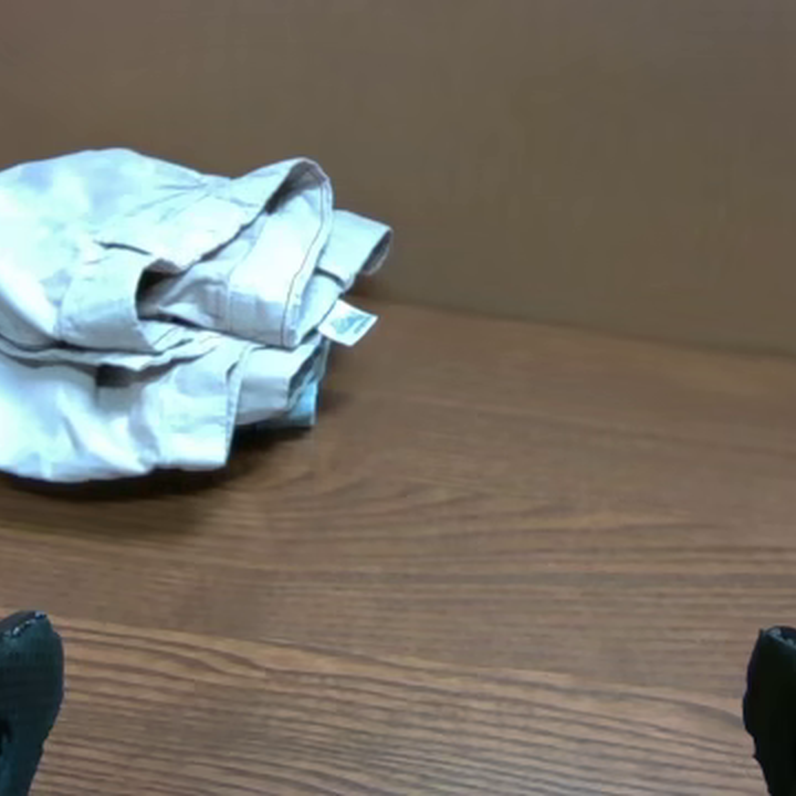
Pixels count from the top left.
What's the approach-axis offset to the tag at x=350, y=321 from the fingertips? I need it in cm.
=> Approx. 34.2 cm.
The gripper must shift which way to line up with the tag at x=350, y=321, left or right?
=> Left, I think.
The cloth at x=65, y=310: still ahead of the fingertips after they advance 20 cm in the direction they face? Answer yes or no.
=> Yes.
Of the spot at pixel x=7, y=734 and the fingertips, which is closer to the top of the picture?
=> The fingertips are nearer the top of the picture than the spot at pixel x=7, y=734.
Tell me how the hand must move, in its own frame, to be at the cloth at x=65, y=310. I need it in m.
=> The TCP reaches the cloth at x=65, y=310 after a tool-frame translation of 0.160 m to the left, 0.036 m down and 0.245 m forward.
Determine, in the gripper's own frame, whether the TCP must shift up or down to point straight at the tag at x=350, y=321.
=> For pointing at the tag at x=350, y=321, the required vertical shift in the gripper's frame is down.
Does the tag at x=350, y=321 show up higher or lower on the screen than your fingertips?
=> The tag at x=350, y=321 is higher in the image.
